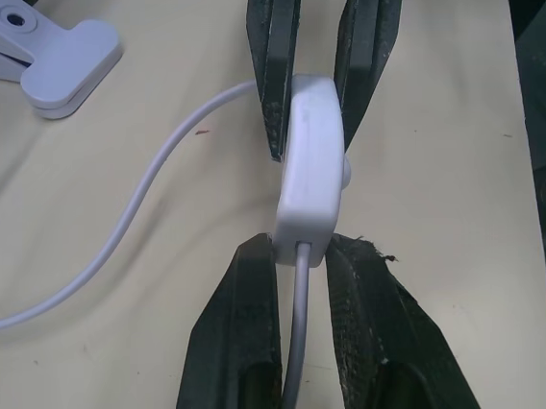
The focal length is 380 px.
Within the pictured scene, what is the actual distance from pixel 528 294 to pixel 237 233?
0.12 m

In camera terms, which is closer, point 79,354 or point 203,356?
point 203,356

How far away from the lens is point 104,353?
141mm

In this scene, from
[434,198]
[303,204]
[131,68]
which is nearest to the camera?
[303,204]

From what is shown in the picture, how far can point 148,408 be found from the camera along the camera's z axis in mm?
131

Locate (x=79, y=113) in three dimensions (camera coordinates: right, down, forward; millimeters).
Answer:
(-107, -50, 207)

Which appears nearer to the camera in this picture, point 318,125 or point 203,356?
point 203,356

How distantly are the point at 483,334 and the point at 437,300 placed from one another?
0.065 ft

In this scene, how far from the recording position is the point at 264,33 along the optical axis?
10.6 centimetres

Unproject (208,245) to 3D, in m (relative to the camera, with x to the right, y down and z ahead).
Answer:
(-0.028, 0.018, 0.165)

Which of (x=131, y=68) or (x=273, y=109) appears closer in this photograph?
(x=273, y=109)

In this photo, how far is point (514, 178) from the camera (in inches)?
7.15

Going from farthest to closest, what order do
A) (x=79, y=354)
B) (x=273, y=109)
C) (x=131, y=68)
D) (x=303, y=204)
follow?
1. (x=131, y=68)
2. (x=79, y=354)
3. (x=273, y=109)
4. (x=303, y=204)

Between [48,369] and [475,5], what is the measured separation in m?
0.31

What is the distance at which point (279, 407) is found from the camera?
6.4 cm

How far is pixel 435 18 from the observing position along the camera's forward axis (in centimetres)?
24.5

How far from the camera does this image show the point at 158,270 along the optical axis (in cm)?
16.0

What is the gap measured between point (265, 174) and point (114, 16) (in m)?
0.16

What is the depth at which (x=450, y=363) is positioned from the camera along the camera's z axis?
0.06m

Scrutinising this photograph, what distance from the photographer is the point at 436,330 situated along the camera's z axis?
6.6 cm

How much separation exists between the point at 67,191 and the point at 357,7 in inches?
5.94

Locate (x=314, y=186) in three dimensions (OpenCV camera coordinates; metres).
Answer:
(0.009, -0.004, 0.085)

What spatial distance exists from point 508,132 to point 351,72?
0.14 metres
